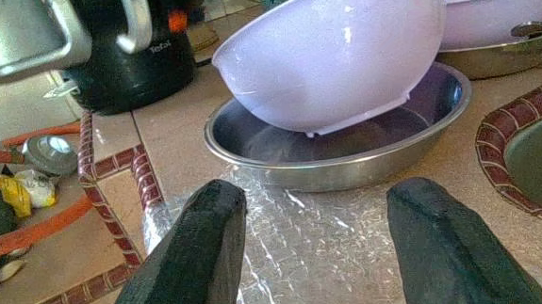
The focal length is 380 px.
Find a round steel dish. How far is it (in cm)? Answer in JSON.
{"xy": [344, 148], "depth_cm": 24.1}
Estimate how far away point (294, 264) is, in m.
0.176
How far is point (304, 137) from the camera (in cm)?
25.9
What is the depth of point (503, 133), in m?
0.232
